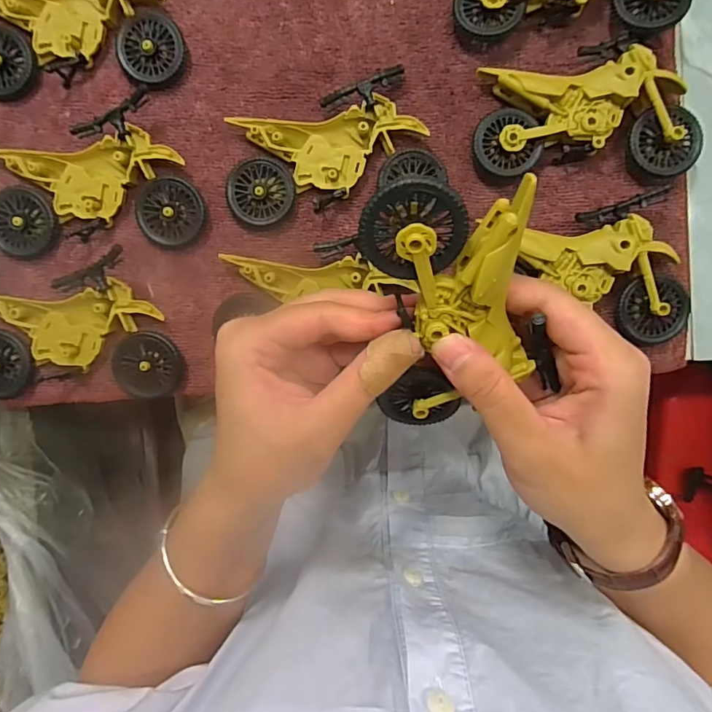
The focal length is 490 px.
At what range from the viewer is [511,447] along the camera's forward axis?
0.19m

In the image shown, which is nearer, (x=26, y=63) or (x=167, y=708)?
(x=167, y=708)

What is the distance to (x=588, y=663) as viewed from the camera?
212 mm

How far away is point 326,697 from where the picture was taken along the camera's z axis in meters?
0.20

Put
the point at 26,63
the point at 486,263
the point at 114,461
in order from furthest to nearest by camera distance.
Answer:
1. the point at 114,461
2. the point at 26,63
3. the point at 486,263

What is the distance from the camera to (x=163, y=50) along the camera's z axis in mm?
254

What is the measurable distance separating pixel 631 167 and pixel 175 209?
253mm

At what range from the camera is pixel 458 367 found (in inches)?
7.51

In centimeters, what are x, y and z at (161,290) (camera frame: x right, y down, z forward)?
(-11.1, -3.8, 27.4)

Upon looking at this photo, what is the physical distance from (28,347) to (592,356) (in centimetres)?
28.4

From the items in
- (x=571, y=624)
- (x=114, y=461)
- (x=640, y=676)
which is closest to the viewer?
(x=640, y=676)

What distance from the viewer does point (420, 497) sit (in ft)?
1.14

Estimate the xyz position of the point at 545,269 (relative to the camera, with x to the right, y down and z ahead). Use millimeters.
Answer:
(100, -47, 255)

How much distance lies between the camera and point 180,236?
10.45 inches

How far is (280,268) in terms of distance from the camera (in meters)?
0.27

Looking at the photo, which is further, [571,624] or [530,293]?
[571,624]

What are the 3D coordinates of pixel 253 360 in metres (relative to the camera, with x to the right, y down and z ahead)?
(-0.042, 0.001, 0.198)

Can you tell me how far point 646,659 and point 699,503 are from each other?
457 mm

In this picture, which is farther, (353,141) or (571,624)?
(353,141)

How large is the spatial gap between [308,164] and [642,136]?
18.3 cm

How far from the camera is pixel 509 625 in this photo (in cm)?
24.4

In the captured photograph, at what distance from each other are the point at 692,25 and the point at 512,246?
22.6 cm

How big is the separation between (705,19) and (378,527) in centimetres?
35.9
